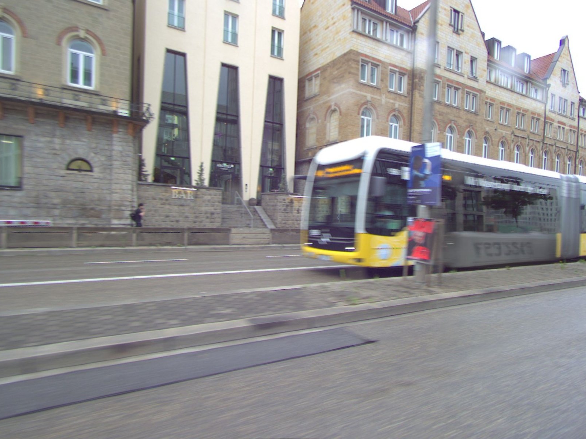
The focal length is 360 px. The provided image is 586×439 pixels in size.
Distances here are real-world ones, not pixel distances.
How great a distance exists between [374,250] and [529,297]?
324cm

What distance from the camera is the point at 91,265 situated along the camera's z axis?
9.79m

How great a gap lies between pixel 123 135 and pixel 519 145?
1492 inches

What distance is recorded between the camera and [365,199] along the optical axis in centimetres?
1175

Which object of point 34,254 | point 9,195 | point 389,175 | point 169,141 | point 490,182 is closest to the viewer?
point 389,175

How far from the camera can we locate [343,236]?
31.7 feet

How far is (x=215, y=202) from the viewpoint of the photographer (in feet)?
69.7

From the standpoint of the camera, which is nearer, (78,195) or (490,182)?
(490,182)

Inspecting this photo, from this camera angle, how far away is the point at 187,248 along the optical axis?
15.4m

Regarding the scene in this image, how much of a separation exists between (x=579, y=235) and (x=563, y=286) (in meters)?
7.71

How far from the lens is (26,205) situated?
1600cm

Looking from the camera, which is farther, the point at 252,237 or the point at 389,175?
the point at 252,237

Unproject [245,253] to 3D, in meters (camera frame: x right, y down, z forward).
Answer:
(-1.83, 1.27, 13.88)

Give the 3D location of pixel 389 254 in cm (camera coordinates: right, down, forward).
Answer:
(234, 83, 878)

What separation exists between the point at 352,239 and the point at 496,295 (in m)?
3.48

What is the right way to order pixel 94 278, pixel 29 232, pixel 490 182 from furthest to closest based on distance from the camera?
pixel 29 232 > pixel 490 182 > pixel 94 278

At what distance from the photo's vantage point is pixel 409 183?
301 inches

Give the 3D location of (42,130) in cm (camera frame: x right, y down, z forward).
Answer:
(-1145, -390, 1633)

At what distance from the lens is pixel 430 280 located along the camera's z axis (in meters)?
7.50

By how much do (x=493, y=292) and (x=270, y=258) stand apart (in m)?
7.05

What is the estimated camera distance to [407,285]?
6954 millimetres

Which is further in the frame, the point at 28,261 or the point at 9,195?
the point at 9,195

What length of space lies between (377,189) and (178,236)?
9.88 m
